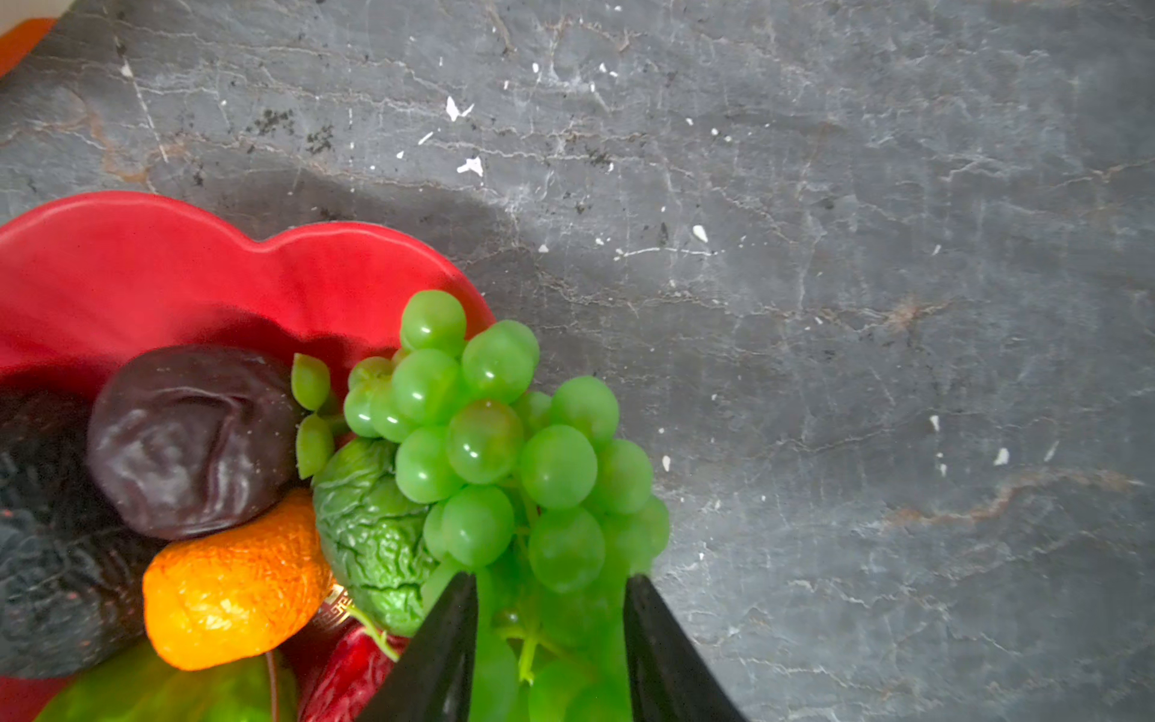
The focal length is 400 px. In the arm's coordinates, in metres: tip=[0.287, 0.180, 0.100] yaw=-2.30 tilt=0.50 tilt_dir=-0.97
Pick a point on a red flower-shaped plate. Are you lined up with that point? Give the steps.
Red flower-shaped plate: at (130, 274)
Where the gripper would land: (524, 480)
Error right in the picture ≈ -0.131 m
Error up in the picture ≈ 0.077 m
Picture right, in the arm's axes = (cos(yaw), sin(yaw)) = (cos(-2.30), sin(-2.30)) = (-0.666, -0.746)
Picture up, in the arm's axes = (-sin(yaw), cos(yaw)) = (0.746, -0.666)
Move = error right · picture right + error up · picture up = -0.131 · (-0.666, -0.746) + 0.077 · (0.746, -0.666) = (0.145, 0.046) m
Goal = tip + move = (0.287, 0.180) + (0.145, 0.046) = (0.432, 0.226) m
Distance to move = √(0.145² + 0.046²) = 0.152 m
Lined up (within 0.02 m)? 0.152 ≥ 0.02, so no
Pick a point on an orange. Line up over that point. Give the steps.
Orange: at (234, 588)
Where the gripper would land: (524, 480)
Error right in the picture ≈ -0.089 m
Error up in the picture ≈ -0.013 m
Picture right, in the arm's axes = (cos(yaw), sin(yaw)) = (cos(-2.30), sin(-2.30)) = (-0.666, -0.746)
Picture up, in the arm's axes = (-sin(yaw), cos(yaw)) = (0.746, -0.666)
Move = error right · picture right + error up · picture up = -0.089 · (-0.666, -0.746) + (-0.013) · (0.746, -0.666) = (0.050, 0.075) m
Goal = tip + move = (0.287, 0.180) + (0.050, 0.075) = (0.337, 0.255) m
Distance to move = √(0.050² + 0.075²) = 0.090 m
Lined up before the move (within 0.02 m)? 0.090 ≥ 0.02, so no
